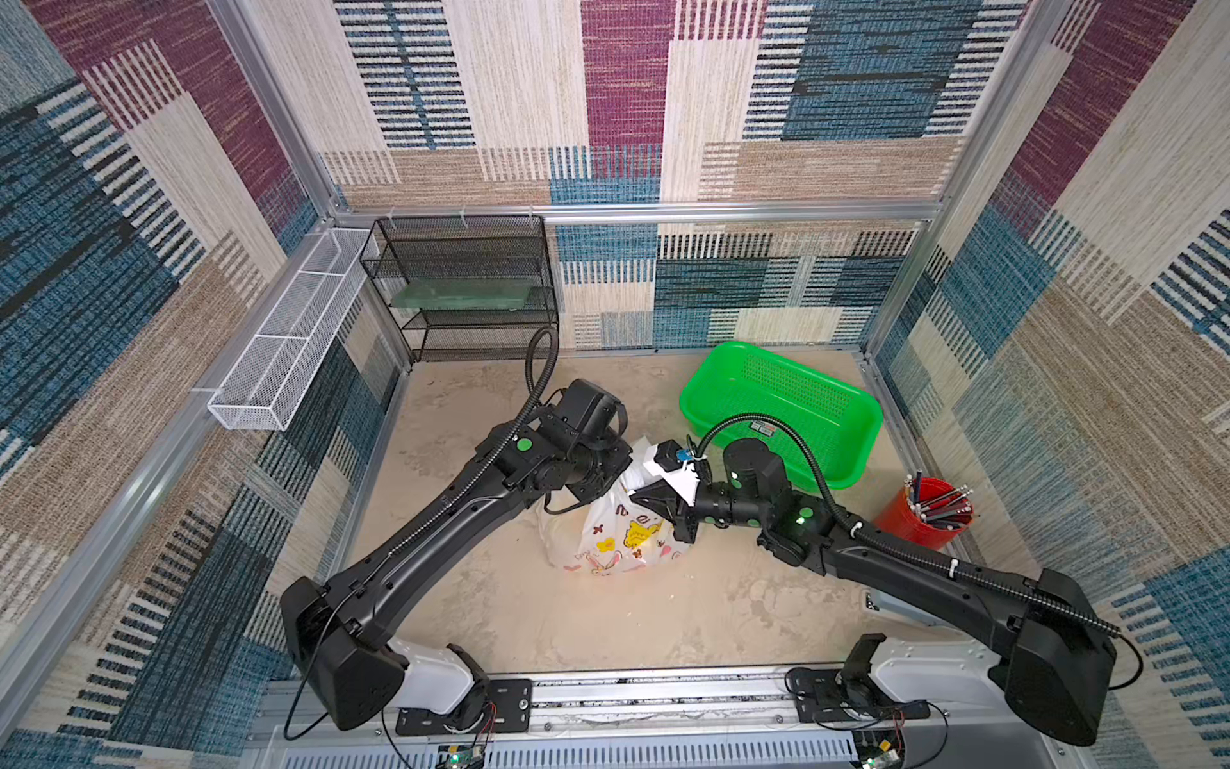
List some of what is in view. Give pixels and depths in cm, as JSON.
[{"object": "white wire mesh tray", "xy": [265, 390], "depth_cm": 71.4}, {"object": "red pen cup", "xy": [932, 511], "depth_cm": 83.8}, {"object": "green board on shelf", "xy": [441, 293], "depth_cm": 100.1}, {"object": "black wire mesh shelf", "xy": [464, 286], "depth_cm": 109.1}]
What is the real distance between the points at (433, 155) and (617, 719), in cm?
99.6
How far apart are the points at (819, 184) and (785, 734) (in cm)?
95.7
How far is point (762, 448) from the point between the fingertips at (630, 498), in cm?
22.3
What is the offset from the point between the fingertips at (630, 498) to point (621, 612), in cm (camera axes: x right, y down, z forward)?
-1.3, 22.2, 11.4
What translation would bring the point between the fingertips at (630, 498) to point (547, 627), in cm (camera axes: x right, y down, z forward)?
-14.0, 24.0, 10.1
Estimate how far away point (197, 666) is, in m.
0.65
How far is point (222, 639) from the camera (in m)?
0.69
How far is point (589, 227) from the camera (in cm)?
101.0
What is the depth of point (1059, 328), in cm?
73.4
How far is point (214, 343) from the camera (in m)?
0.69
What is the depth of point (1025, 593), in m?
0.44
